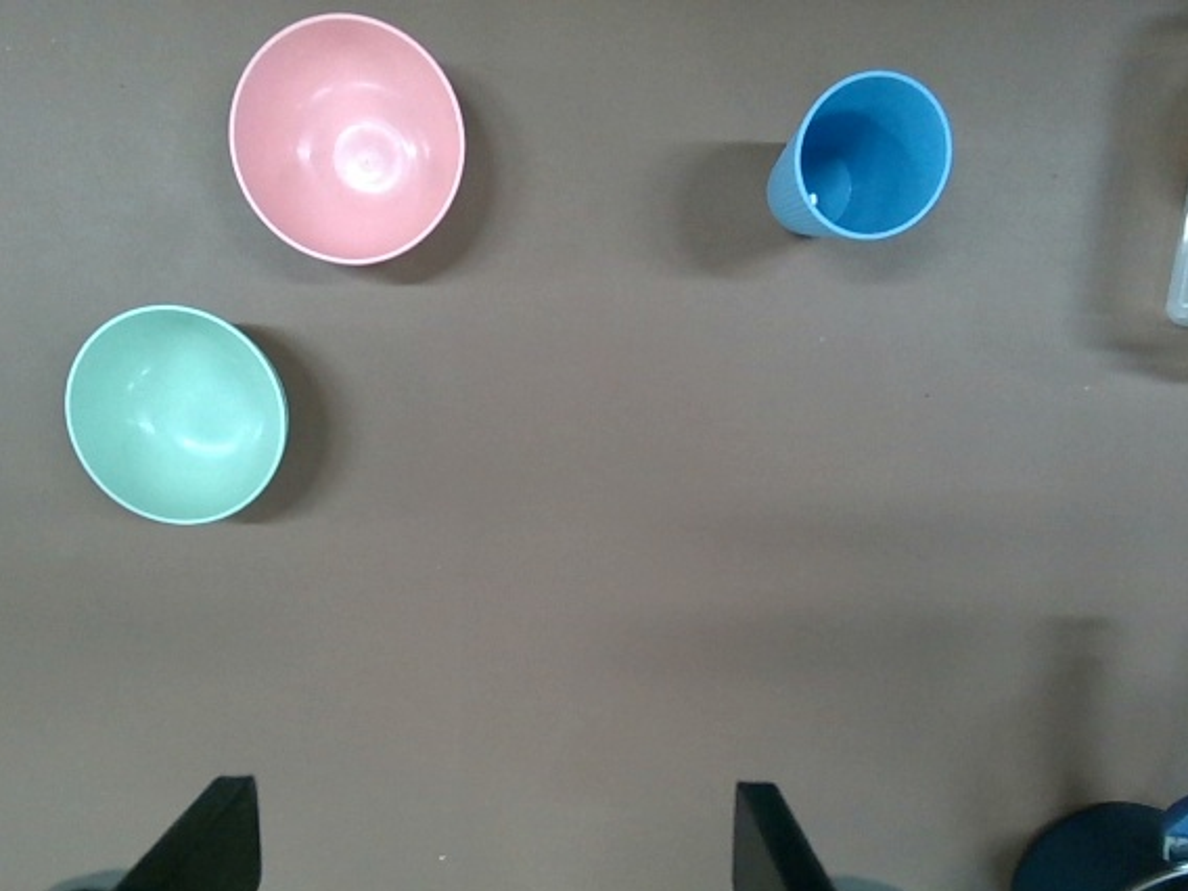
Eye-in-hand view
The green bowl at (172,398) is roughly 134mm across.
